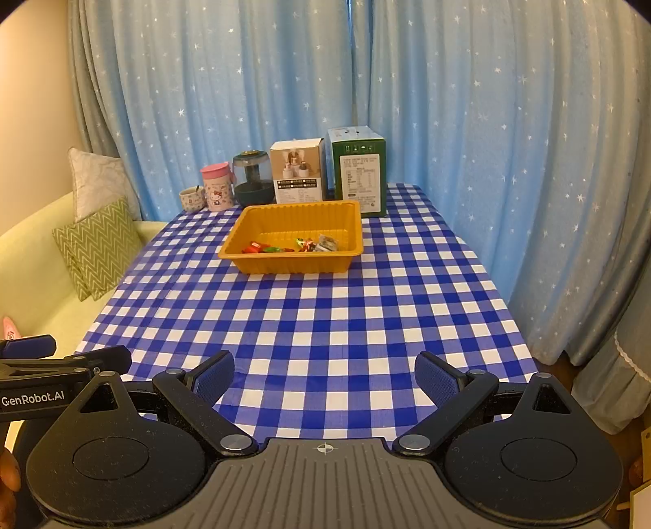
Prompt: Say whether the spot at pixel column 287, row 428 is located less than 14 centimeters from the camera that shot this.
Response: no

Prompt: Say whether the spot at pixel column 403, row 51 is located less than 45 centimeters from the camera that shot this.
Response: no

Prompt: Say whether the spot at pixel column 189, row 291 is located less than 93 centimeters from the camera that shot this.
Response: yes

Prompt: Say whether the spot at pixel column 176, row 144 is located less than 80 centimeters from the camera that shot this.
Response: no

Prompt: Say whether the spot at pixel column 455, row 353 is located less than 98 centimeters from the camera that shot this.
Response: yes

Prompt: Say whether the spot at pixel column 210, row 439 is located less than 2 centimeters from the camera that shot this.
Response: no

